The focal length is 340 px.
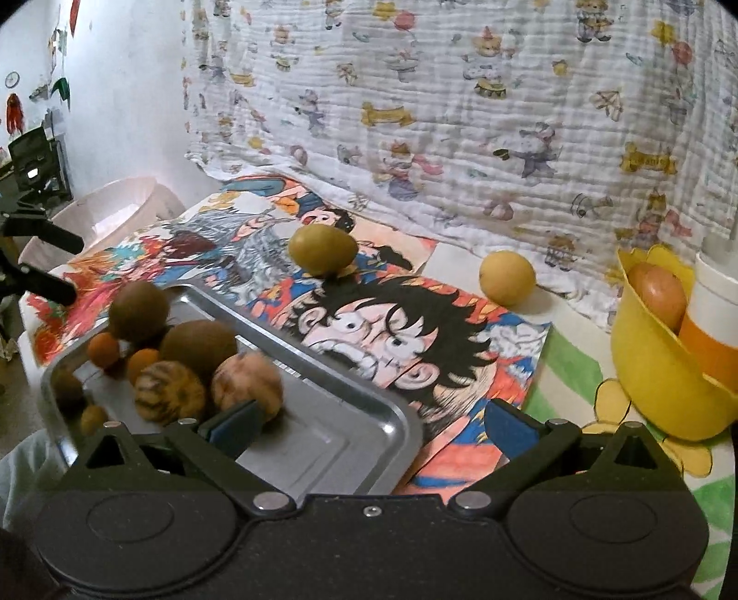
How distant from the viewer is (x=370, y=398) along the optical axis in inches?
9.47

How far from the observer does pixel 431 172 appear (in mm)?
389

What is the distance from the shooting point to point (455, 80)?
12.08 inches

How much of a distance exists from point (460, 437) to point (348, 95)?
16.30 inches

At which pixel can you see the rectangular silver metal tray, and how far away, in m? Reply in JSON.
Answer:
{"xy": [350, 429], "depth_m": 0.230}

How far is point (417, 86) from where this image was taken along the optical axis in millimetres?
334

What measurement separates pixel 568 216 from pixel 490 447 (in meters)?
0.268

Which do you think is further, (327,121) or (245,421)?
(327,121)

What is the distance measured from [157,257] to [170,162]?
647 mm

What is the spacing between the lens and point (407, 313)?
1.057 ft

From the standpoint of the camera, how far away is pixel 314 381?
26.0cm

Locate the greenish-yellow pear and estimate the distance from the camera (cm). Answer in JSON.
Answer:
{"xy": [322, 249], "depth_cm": 33.9}

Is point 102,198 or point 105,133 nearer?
point 102,198

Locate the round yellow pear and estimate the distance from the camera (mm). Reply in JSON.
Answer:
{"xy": [506, 278], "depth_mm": 321}

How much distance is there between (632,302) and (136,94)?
1.313m

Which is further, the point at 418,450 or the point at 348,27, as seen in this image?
the point at 348,27

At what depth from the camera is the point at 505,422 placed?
0.355ft

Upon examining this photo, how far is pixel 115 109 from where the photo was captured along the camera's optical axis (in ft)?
2.887

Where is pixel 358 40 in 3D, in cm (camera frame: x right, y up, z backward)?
(-1.8, 34.5, -32.7)

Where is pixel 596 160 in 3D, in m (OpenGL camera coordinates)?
(0.228, 0.160, -0.270)
